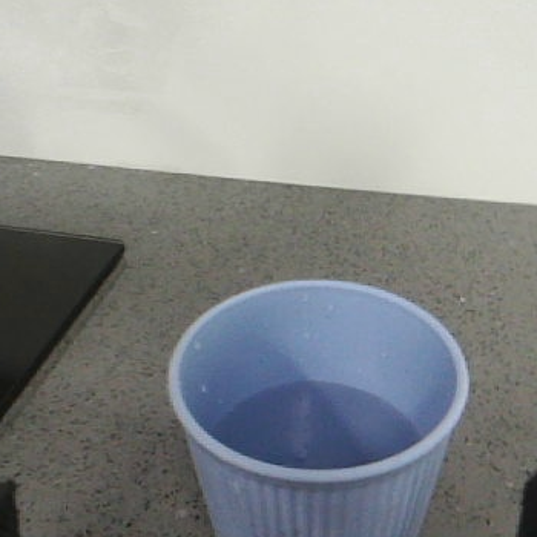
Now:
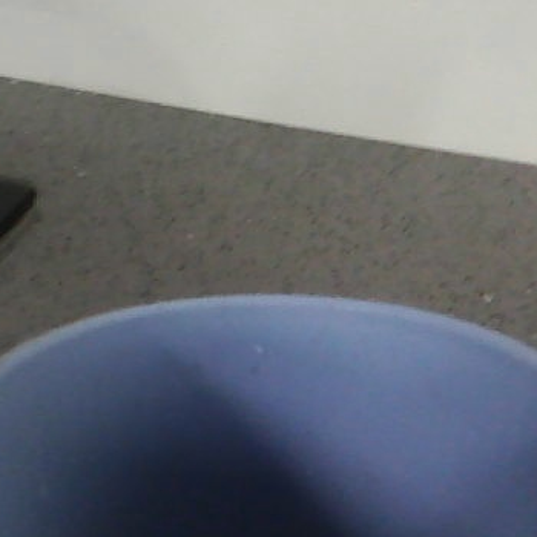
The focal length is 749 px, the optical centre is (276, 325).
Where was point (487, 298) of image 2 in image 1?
[462, 299]
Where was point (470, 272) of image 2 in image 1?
[449, 282]
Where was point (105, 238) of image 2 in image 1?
[178, 276]
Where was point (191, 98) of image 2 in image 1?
[227, 170]
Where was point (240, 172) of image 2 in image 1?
[271, 222]
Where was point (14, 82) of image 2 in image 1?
[90, 167]
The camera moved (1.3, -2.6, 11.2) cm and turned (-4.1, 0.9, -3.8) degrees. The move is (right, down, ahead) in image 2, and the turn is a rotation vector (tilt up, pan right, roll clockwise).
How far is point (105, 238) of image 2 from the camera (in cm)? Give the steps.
Match in image 1: (178, 276)
Lens distortion: small
Without the rotation = (178, 276) rotated by (4.1, -0.9, 3.8) degrees = (171, 215)
Shift in x = 171 − 105 = 66 px
Pixels from centre = 171 − 276 = -105 px
Depth = (focal length × move right − pixels from centre × move ahead) / shift = (749 × 1.3 − (-105) × 11.2) / 66 = (973.7 − (-1176)) / 66 = 2149.7 / 66 = 32.6 cm
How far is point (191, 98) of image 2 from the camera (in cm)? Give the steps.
Match in image 1: (227, 170)
Lens distortion: small
Without the rotation = (227, 170) rotated by (4.1, -0.9, 3.8) degrees = (227, 110)
Shift in x = 227 − 191 = 36 px
Pixels from centre = 227 − 276 = -49 px
Depth = (focal length × move right − pixels from centre × move ahead) / shift = (749 × 1.3 − (-49) × 11.2) / 36 = (973.7 − (-548.8)) / 36 = 1522.5 / 36 = 42.3 cm
